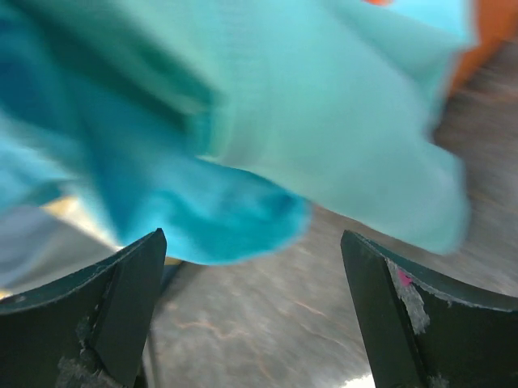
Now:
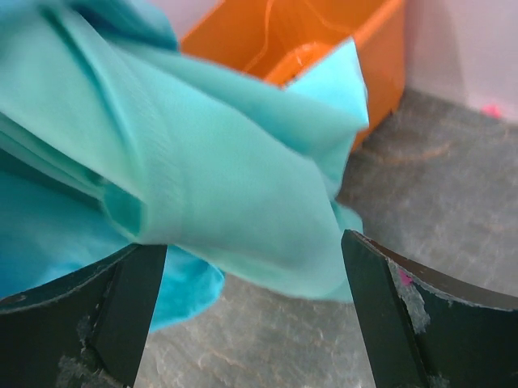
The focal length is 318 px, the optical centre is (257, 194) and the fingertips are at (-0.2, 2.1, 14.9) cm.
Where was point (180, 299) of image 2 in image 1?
[263, 234]
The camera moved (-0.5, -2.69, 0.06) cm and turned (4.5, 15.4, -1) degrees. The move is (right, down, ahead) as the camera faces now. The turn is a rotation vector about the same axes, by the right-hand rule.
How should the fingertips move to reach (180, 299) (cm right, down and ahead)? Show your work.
In image 1: (263, 234)
Lens distortion: small
Without the rotation = (263, 234) rotated by (-4.5, -15.4, 1) degrees = (174, 261)
Shift in y = 261 - 299 = -38 px
Pixels from centre = 261 - 194 = 67 px
Depth = (focal length × move down - pixels from centre × move ahead) / shift = (318 × (-2.69) - 67 × 0.06) / (-38) = (-855.42 - 4.02) / (-38) = -859.44 / (-38) = 22.6 cm
Right of the camera = (x - centre x) × depth / focal length = (180 - 257) × 22.6 / 318 = -5.5 cm
Down from the camera = (y - centre y) × depth / focal length = (299 - 194) × 22.6 / 318 = 7.5 cm
From the fingertips = (right, down, depth) - fingertips = (-5.5, 7.5, 22.6) - (-0.2, 2.1, 14.9) = (-5.3, 5.4, 7.7) cm
Between the fingers? no
